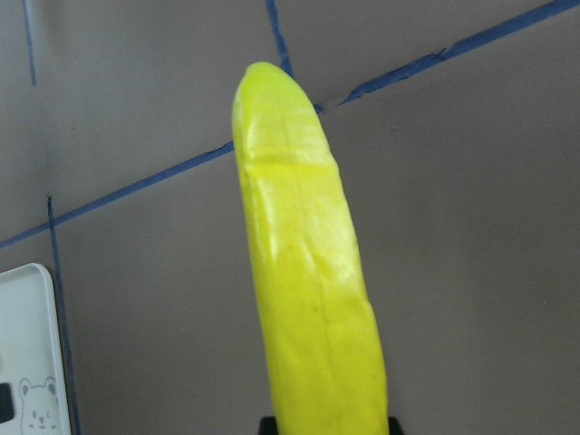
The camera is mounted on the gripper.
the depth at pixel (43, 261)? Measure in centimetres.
58.3 cm

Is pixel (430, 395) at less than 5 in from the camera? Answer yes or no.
no

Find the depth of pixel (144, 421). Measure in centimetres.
47.3 cm

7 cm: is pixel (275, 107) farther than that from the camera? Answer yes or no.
yes

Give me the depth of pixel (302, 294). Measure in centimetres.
13.3 cm

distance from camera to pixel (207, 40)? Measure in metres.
0.438 m

